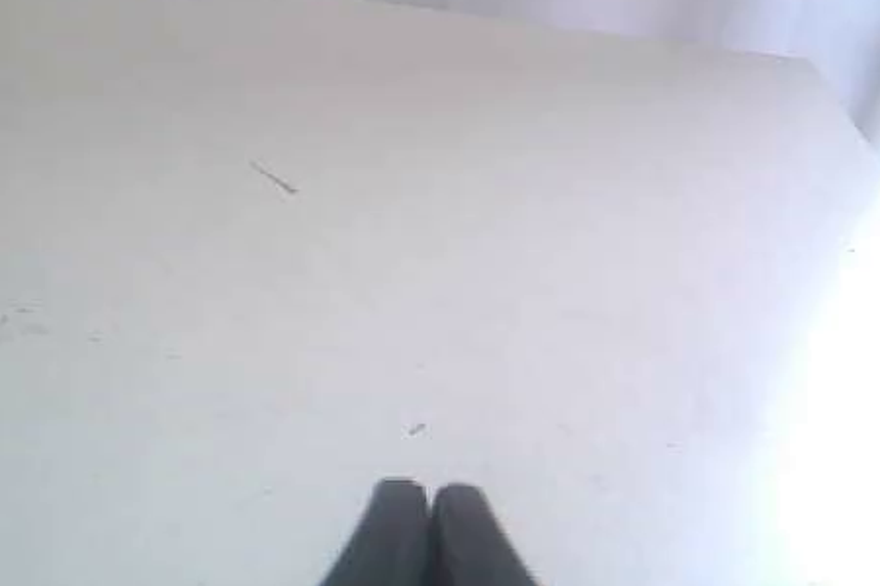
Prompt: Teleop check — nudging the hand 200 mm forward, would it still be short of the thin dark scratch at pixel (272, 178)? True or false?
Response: True.

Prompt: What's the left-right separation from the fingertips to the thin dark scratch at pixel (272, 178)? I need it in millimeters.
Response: left by 71

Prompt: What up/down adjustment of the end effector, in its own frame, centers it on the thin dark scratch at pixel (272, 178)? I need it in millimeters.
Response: down by 43

